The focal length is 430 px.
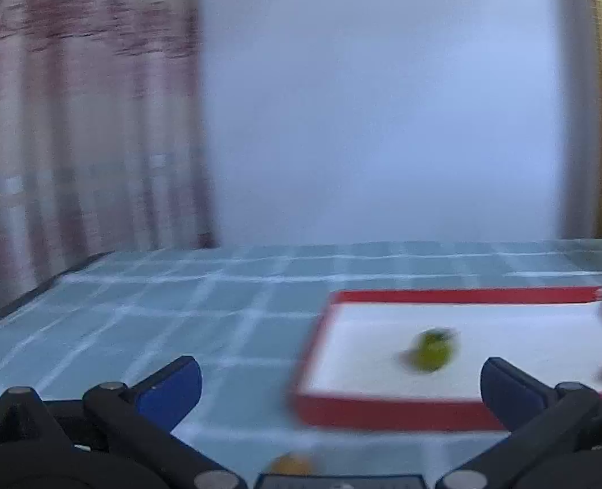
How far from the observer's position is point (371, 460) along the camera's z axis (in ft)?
0.820

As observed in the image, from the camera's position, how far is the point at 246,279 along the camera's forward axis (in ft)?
1.970

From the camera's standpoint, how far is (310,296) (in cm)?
53.0

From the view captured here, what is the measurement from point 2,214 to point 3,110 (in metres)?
0.240

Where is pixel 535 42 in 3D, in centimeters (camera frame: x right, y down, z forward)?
(61.8, -55.7, 92.7)

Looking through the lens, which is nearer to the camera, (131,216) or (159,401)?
(159,401)

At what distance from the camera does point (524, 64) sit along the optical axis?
95.8 centimetres

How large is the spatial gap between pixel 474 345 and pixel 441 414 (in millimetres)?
136

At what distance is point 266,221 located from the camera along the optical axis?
1.391m

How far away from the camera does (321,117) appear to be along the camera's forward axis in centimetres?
122.8

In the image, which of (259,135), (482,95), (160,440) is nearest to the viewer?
(160,440)

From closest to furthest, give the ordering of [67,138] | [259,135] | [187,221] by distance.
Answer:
1. [67,138]
2. [259,135]
3. [187,221]

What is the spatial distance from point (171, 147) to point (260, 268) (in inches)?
34.42

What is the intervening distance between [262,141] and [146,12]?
58.6cm

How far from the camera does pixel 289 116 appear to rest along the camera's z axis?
4.157ft

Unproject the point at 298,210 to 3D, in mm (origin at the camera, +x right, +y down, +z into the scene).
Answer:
(-8, -108, 1336)

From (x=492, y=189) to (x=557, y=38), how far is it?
0.476 meters

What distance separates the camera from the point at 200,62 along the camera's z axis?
1.336 meters

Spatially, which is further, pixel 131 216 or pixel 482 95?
pixel 131 216

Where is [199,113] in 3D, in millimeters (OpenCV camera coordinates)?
(-354, -447, 1384)

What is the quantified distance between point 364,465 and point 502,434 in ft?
0.331

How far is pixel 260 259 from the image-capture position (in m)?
0.697
